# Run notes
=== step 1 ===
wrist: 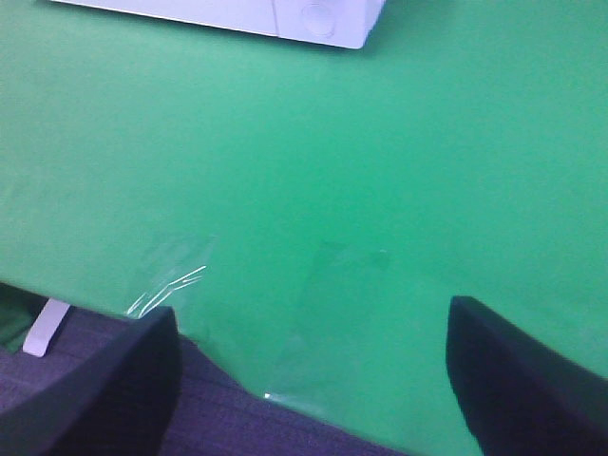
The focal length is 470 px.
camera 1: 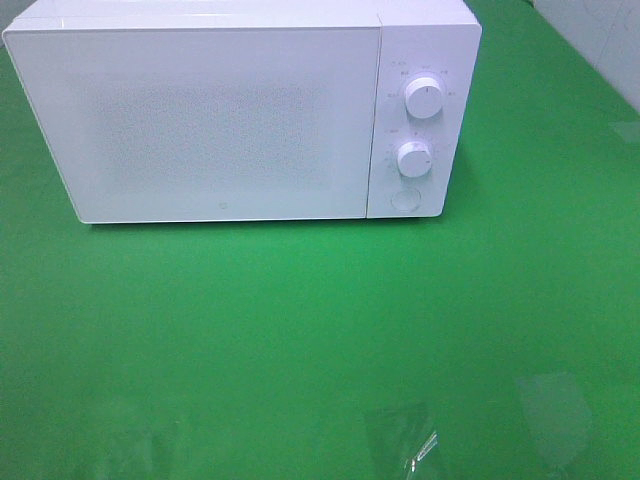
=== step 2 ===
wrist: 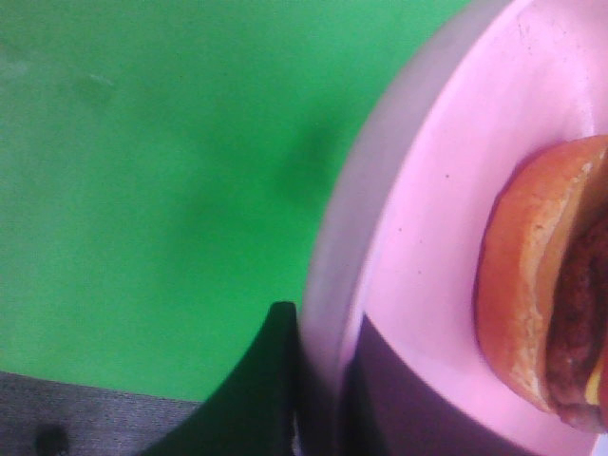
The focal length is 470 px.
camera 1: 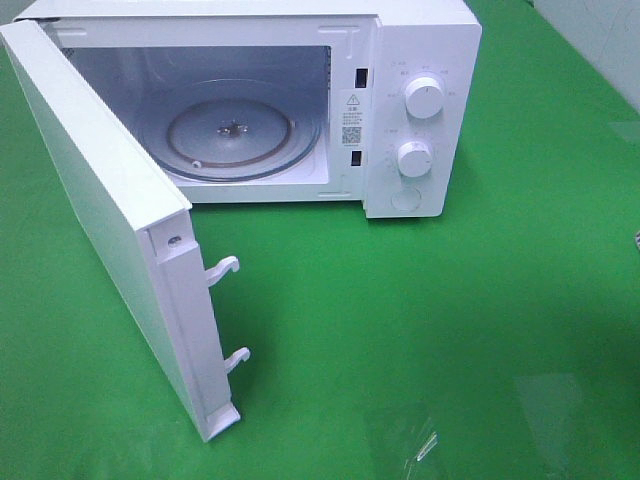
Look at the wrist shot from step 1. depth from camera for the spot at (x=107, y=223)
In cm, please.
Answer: 42.1 centimeters.
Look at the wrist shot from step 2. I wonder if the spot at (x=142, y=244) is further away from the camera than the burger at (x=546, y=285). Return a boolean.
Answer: True
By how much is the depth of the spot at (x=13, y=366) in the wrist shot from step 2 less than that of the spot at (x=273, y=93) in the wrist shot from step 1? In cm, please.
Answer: 27.1 centimeters.
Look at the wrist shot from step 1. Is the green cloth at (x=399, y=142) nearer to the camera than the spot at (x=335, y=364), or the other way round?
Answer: The spot at (x=335, y=364).
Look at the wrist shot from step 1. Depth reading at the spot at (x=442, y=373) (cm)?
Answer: 33.0 centimeters.
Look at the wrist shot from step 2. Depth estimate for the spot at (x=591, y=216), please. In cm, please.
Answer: 15.0 centimeters.
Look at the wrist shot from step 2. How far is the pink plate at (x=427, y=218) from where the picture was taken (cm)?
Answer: 13.9 centimeters.
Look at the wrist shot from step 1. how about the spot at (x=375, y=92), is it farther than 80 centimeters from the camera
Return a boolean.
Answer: False
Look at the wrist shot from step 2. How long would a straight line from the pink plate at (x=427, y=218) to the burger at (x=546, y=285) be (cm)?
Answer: 4.2 centimeters.
